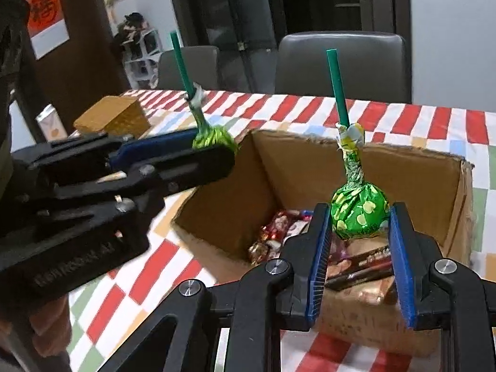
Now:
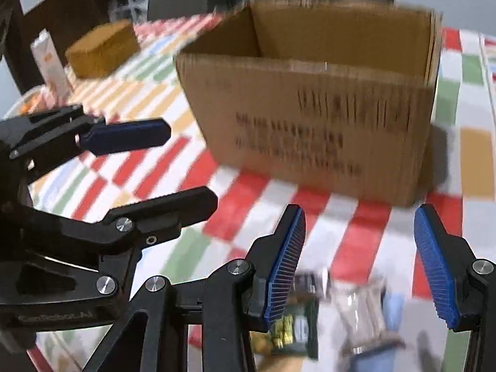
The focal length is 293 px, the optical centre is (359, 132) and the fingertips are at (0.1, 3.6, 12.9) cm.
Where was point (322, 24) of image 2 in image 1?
[336, 160]
